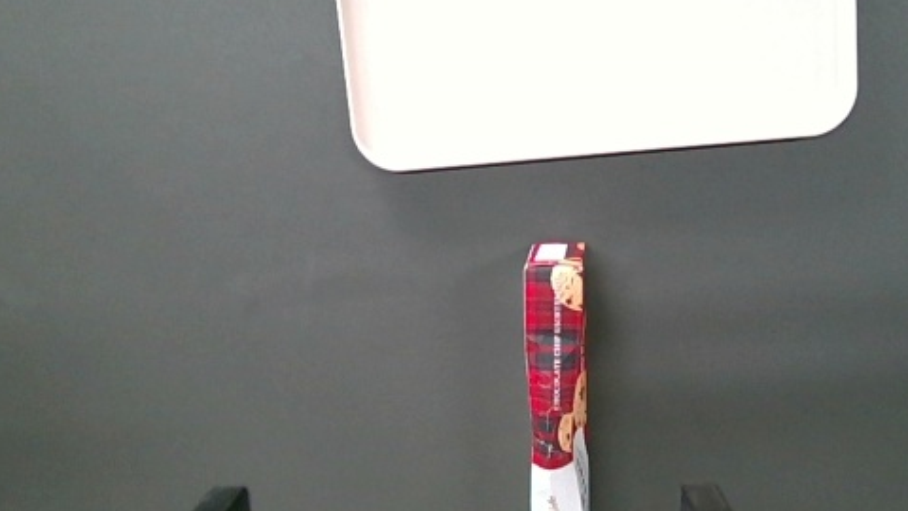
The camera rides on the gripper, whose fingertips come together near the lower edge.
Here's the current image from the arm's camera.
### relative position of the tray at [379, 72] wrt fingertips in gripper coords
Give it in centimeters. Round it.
left by 9, up by 12 and forward by 41

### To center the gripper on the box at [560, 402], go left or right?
right

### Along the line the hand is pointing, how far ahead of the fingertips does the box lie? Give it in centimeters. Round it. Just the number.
31

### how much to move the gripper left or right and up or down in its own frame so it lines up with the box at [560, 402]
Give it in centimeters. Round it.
right by 4 and down by 10

